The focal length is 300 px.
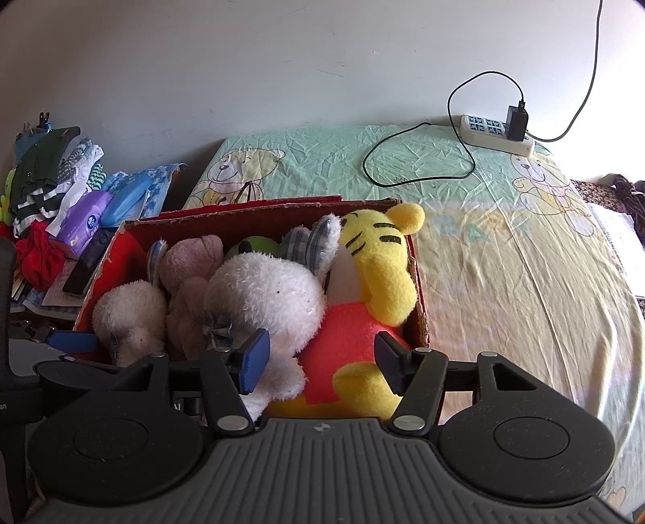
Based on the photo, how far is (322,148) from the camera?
568mm

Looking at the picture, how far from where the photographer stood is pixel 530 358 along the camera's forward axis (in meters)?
0.271

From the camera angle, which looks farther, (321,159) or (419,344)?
(321,159)

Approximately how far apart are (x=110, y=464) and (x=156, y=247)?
26.8 centimetres

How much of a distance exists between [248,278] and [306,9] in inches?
21.79

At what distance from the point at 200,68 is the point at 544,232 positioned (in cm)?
73.6

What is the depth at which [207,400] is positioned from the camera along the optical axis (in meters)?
0.064

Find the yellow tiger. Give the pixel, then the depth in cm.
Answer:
(379,278), 18.2 cm

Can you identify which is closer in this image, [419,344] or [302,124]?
[419,344]

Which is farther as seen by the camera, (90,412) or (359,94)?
(359,94)

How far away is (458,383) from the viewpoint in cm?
8.3

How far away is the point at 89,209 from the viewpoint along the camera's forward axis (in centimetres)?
46.7

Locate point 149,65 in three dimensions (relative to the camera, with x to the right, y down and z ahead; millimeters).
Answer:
(-398, -448, 491)

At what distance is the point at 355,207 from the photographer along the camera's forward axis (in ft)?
0.859

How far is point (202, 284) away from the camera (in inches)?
9.19

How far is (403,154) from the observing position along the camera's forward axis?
0.533m

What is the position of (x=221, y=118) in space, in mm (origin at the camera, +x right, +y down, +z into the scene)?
(-239, -335, 618)

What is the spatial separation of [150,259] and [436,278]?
325 millimetres
